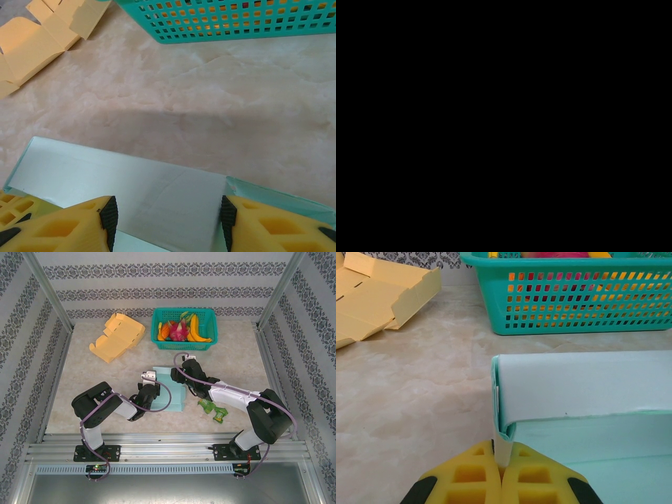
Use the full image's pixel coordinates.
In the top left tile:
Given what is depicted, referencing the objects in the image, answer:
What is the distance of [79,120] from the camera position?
29.0 cm

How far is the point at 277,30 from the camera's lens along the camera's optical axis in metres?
0.223

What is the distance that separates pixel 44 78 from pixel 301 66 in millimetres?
388

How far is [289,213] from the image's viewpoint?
0.072 m

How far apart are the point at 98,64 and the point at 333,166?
1.059 feet

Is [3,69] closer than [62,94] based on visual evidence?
No

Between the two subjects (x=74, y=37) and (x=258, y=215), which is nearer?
(x=258, y=215)

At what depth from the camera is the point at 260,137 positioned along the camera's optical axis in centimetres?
20.0

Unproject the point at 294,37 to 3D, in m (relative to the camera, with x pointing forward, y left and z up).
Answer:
(0.231, -0.143, 0.103)

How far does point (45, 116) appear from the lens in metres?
0.318

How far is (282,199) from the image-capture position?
0.171 m

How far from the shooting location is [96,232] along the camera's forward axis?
0.231 ft

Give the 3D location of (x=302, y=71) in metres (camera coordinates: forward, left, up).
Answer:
(0.212, -0.139, 0.059)

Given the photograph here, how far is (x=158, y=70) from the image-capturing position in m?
0.279

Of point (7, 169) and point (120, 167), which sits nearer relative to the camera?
point (120, 167)

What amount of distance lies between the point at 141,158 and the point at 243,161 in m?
0.116

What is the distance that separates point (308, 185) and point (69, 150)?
0.191 metres
